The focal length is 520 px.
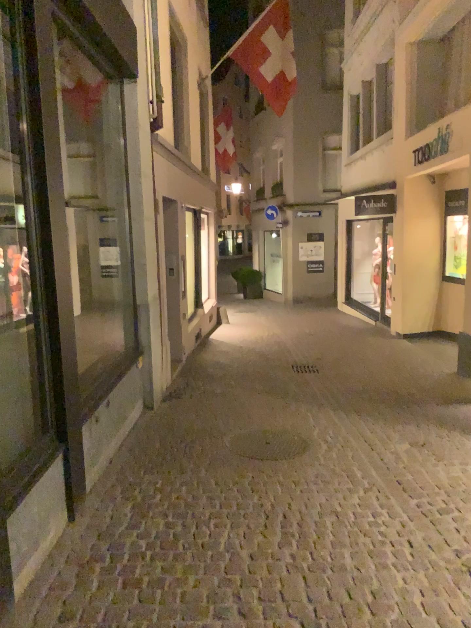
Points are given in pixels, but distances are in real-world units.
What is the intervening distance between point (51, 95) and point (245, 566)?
8.58 ft

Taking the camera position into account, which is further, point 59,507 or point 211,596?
point 59,507

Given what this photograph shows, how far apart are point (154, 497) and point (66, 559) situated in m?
0.77

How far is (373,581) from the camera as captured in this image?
2475 millimetres

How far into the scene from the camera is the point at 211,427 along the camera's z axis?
475 cm

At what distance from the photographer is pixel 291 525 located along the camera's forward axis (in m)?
3.00

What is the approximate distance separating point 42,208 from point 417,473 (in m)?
3.00

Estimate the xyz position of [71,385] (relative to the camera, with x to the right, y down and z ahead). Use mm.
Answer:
(-917, 438, 2943)

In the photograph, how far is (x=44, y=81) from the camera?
8.96 ft

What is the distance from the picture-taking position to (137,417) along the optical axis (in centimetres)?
494

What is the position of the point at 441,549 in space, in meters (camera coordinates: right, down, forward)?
(1.08, 1.27, 2.74)

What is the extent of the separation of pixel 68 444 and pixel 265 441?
1.85m

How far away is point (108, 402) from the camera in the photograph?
4055 millimetres

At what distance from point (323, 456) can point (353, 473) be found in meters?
0.37

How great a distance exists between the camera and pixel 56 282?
2844 millimetres

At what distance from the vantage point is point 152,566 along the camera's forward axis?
102 inches

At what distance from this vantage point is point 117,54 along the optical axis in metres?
4.18

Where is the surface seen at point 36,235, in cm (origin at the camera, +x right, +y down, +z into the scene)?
(-105, -38, 279)

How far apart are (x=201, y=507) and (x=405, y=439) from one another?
6.54 ft
